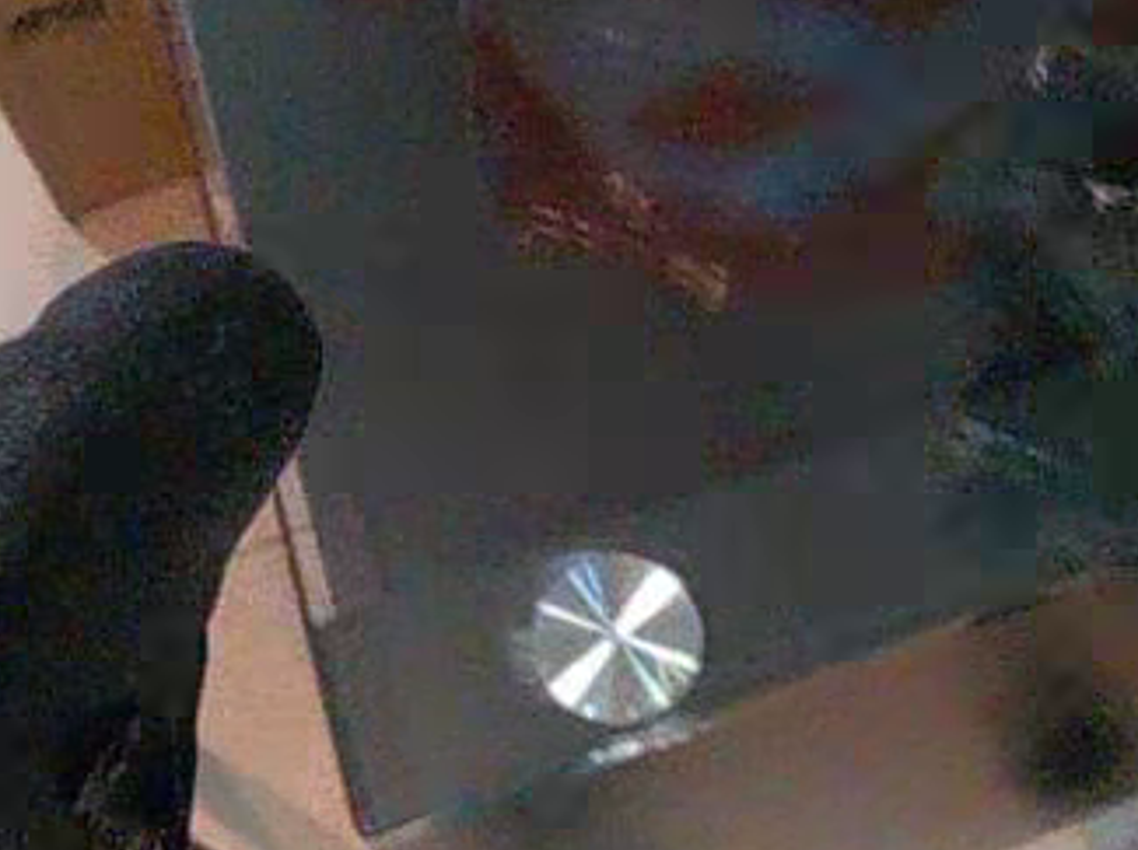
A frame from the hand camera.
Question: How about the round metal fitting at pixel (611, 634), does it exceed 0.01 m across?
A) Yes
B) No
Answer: A

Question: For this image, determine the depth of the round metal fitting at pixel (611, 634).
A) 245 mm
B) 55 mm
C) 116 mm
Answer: A

